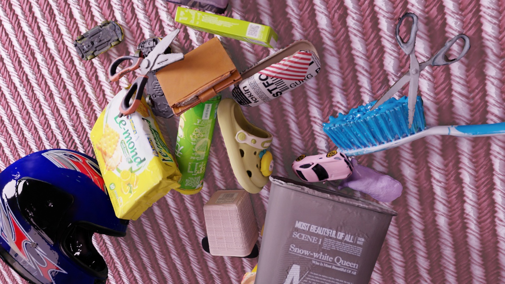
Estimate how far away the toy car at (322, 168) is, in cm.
65.7
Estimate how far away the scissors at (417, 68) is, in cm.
55.2
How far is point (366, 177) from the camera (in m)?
0.640
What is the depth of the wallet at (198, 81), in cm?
62.9
